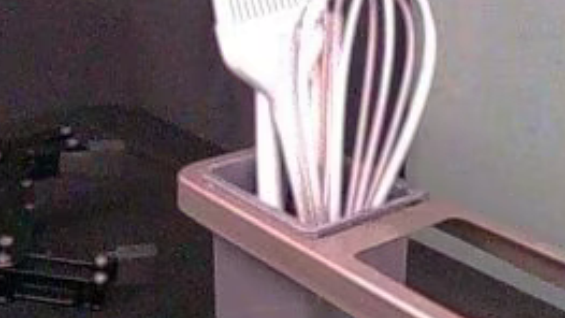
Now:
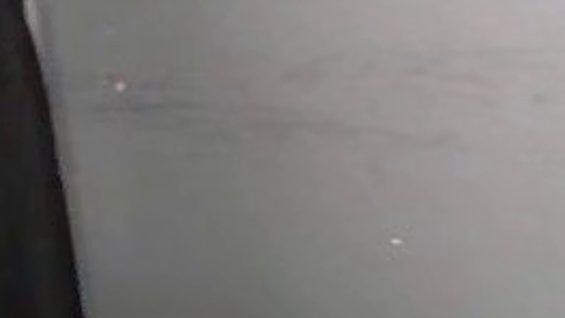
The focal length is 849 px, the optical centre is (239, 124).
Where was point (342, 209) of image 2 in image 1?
out of view
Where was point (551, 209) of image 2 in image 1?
out of view
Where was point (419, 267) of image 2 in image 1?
out of view
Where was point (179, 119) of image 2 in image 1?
out of view
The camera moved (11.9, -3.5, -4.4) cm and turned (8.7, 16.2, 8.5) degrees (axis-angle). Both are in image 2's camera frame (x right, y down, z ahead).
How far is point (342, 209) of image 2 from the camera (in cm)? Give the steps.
Match in image 1: out of view, so can't triangulate
Estimated depth ≈ 80.0 cm
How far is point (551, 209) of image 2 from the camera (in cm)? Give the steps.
Match in image 1: out of view, so can't triangulate
Estimated depth ≈ 68.5 cm
